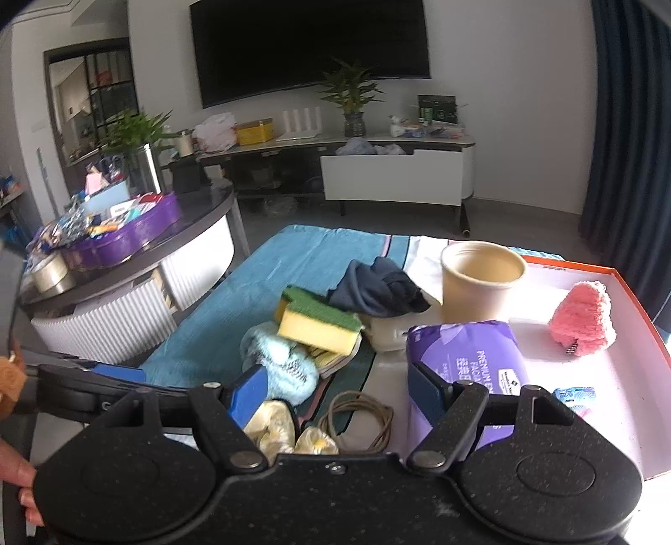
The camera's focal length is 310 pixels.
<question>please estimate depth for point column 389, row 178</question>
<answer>About 1.203 meters.</answer>
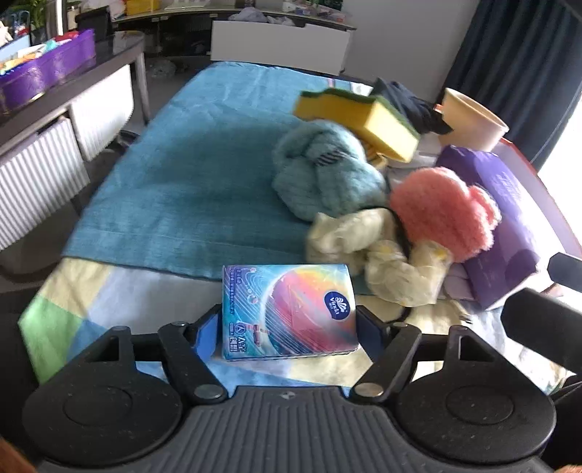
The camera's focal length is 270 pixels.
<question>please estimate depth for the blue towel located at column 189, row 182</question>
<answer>About 0.218 meters.</answer>
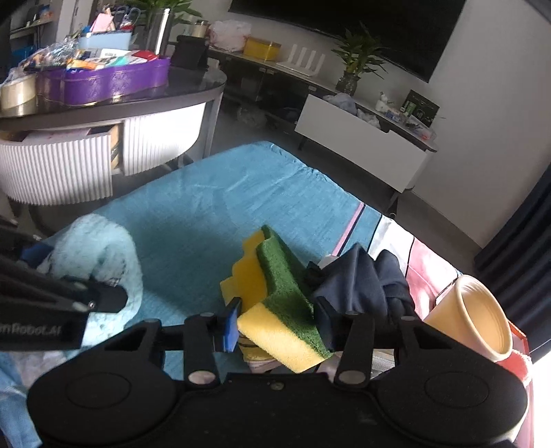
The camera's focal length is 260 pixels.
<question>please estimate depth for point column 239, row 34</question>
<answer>About 1.144 meters.</answer>
